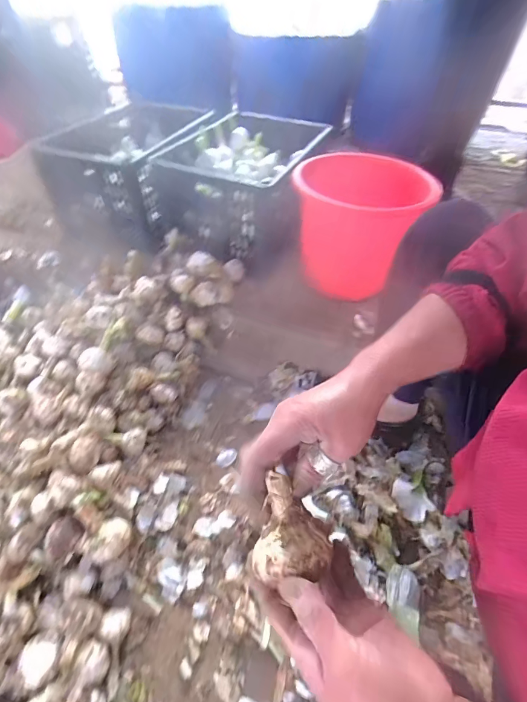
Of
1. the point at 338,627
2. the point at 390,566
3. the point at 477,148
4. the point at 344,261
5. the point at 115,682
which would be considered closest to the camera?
the point at 338,627

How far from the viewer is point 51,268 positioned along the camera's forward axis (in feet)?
2.785

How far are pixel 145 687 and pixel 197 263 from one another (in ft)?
2.334

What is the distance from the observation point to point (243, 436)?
0.721 m

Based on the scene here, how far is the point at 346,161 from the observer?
2.322 feet

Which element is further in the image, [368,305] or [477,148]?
[477,148]

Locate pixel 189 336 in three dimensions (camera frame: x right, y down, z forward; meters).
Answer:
(-0.163, -0.031, 0.751)

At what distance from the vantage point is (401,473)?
0.636 m

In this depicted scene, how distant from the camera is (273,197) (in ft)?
2.198

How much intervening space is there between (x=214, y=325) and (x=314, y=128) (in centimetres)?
61.5

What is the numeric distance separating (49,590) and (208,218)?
0.742 metres

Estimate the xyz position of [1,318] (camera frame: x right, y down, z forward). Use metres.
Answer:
(-0.670, -0.083, 0.874)

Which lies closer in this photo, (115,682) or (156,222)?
(115,682)

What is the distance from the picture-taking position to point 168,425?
71.9 centimetres

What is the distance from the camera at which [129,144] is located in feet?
3.291

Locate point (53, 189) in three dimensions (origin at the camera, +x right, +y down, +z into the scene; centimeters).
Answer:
(-52.7, -40.4, 85.8)

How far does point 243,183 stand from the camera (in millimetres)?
678

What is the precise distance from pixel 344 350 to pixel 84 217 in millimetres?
751

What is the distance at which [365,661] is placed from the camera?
0.196 metres

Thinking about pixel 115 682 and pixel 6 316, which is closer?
pixel 115 682

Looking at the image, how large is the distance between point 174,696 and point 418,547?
0.425m

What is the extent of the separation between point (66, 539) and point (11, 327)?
566 millimetres

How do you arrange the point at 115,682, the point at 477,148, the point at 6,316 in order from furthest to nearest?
the point at 477,148 > the point at 6,316 > the point at 115,682
